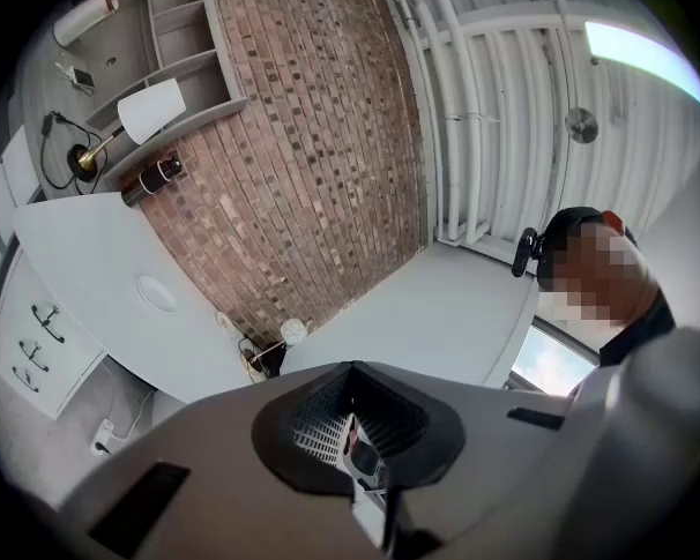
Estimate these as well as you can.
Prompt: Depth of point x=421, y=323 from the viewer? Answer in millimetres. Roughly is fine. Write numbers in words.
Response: One thousand one hundred sixty-nine millimetres.

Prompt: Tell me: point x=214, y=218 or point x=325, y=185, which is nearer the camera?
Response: Point x=214, y=218.

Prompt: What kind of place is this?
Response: It is an indoor room with white furniture and exposed ceiling pipes.

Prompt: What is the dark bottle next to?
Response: A lamp with a white shade

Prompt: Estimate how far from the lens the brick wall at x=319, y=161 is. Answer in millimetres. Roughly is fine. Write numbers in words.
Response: Seven hundred eighty-three millimetres.

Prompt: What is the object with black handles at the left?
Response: A white set of drawers

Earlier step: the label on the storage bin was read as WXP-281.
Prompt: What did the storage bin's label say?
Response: The storage bin's label said WXP-281.

